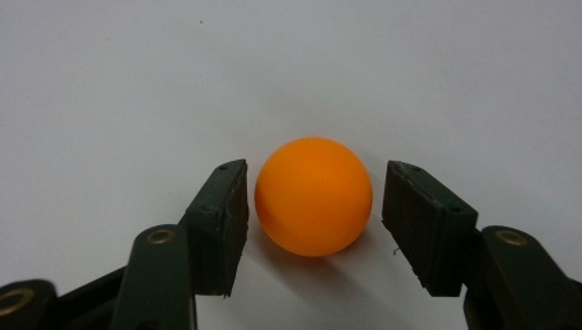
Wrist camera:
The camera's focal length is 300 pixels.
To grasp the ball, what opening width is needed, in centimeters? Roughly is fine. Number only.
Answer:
3
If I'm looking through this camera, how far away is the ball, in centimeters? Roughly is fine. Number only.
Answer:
8
